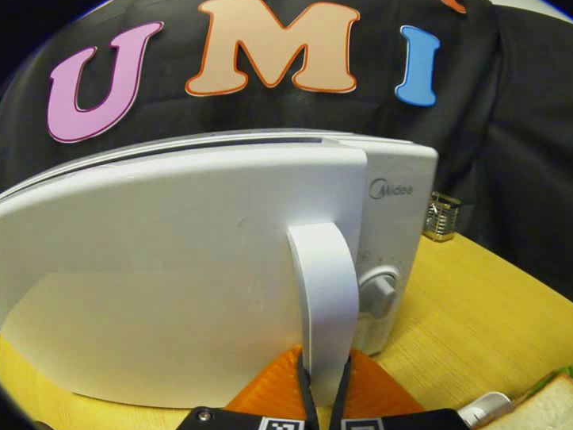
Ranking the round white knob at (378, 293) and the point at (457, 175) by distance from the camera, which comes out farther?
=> The point at (457, 175).
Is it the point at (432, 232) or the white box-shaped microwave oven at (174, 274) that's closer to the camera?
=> The white box-shaped microwave oven at (174, 274).
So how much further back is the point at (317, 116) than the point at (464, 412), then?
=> 34.7 cm.
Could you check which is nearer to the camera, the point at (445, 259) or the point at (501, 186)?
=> The point at (445, 259).
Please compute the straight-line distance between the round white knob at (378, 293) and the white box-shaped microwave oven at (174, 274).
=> 11.9 cm.
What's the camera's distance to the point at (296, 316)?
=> 11.5 cm.
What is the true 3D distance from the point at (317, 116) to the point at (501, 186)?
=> 63.8 cm.
